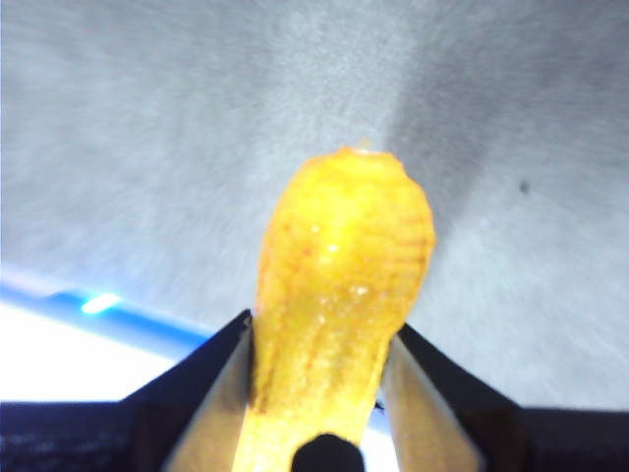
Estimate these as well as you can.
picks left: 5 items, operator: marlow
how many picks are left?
5 items
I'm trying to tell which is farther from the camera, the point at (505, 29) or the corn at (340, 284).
The point at (505, 29).
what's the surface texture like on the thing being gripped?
bumpy, with faint lines across it
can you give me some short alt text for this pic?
a gripper with a long yellow object in its jaws above a grey surface.
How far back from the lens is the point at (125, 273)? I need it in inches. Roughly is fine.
10 in.
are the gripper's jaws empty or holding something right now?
they're holding something between them.
